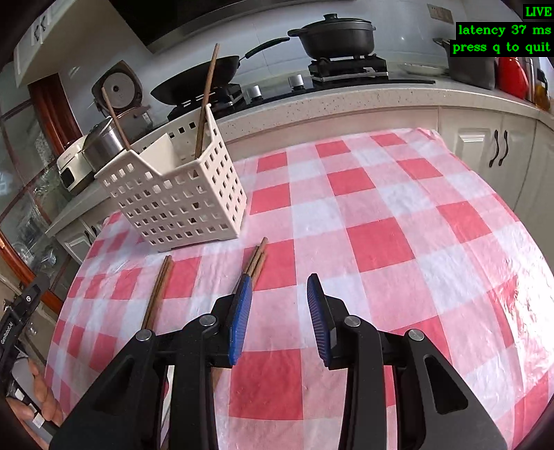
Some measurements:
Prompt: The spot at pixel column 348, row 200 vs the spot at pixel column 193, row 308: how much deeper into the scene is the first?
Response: 0.053 m, approximately.

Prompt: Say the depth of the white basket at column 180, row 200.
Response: It's roughly 0.213 m from the lens.

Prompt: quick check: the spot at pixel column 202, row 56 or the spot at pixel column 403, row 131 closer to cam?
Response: The spot at pixel column 403, row 131 is in front.

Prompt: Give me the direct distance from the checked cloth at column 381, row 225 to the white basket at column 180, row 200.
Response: Roughly 0.214 m.

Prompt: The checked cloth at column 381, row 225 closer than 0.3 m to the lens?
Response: yes

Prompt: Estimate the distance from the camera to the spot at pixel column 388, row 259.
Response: I'd estimate 0.175 m.

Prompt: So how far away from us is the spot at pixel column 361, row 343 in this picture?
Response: Its depth is about 0.063 m.

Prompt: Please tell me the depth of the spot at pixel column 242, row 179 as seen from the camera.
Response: 0.363 m from the camera.

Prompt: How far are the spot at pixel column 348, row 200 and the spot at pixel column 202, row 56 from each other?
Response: 0.935 m or so.

